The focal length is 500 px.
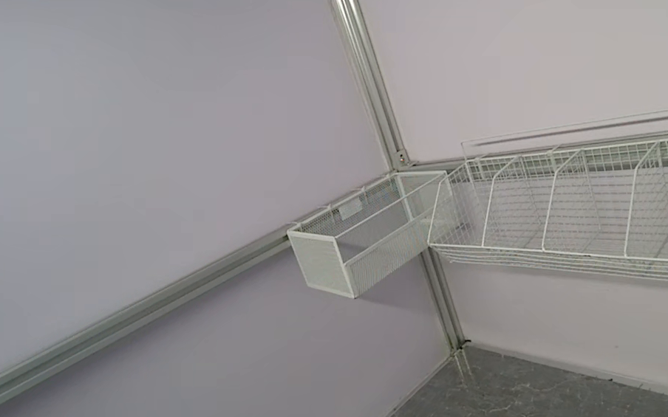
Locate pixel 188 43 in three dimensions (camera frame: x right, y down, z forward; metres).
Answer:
(-0.195, -0.220, 0.842)

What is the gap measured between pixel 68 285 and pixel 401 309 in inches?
22.43

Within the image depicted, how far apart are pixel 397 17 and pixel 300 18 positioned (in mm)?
166

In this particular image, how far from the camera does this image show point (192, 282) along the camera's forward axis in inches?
31.73

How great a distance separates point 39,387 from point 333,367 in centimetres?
42.9

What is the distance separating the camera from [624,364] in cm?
75.9

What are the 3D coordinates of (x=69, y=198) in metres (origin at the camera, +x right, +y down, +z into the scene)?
(-0.326, -0.005, 0.760)

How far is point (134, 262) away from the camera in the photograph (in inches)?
31.23

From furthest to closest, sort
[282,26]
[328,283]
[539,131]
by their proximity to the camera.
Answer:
1. [282,26]
2. [328,283]
3. [539,131]

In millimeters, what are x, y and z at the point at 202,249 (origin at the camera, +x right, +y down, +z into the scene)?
(-188, 65, 839)

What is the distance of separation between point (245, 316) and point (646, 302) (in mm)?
654

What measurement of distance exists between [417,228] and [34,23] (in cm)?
55.9

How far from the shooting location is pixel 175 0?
83.6 centimetres

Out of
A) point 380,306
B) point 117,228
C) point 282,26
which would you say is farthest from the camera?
point 380,306

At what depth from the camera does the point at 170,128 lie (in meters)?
0.825

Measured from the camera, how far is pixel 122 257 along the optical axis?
78.6 centimetres

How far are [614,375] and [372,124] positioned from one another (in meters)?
0.638

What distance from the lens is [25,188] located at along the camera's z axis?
73.8 cm

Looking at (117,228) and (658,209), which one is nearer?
(658,209)

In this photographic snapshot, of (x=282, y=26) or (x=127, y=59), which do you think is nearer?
(x=127, y=59)

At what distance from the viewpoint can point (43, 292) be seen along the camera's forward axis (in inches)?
29.16

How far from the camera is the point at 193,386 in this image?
0.819 metres
